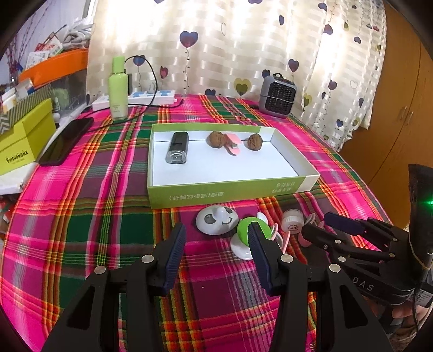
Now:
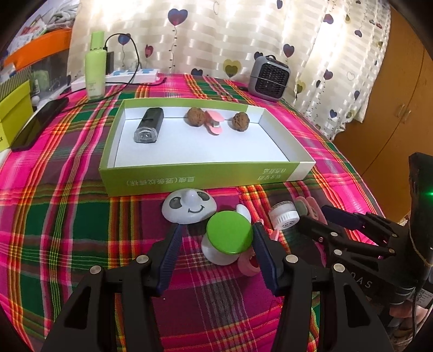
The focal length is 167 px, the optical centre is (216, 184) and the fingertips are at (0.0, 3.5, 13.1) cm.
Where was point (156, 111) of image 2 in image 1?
[183, 135]
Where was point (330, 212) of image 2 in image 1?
[333, 219]
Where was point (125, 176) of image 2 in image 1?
[168, 192]
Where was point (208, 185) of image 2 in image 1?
[234, 198]
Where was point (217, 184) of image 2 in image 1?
[240, 197]
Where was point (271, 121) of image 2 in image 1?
[281, 139]
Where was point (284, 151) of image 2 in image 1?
[294, 166]
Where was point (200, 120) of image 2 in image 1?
[221, 143]
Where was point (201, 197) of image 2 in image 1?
[228, 212]
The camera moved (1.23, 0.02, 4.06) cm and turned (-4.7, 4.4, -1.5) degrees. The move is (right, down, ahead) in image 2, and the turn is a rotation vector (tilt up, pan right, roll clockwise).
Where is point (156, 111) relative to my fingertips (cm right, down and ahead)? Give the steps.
In image 1: (183, 135)
Lens distortion: too large to triangulate
Estimated depth ≈ 20.4 cm
Right of the camera ≈ -8.2 cm
Down from the camera ≈ -10.0 cm
From the fingertips = (right, down, depth) - fingertips = (-8.2, -10.0, 20.4) - (0.0, 3.5, 13.1) = (-8.2, -13.5, 7.3) cm
Would closing now pinch that exact spot? no
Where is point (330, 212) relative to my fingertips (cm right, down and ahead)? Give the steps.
In image 1: (333, 219)
Lens distortion: too large to triangulate
Estimated depth ≈ 16.6 cm
Right of the camera ≈ 13.9 cm
Down from the camera ≈ 3.5 cm
From the fingertips = (right, down, depth) - fingertips = (13.9, 3.5, 16.6) - (0.0, 3.5, 13.1) = (13.9, 0.0, 3.5) cm
Would closing now pinch that exact spot? no
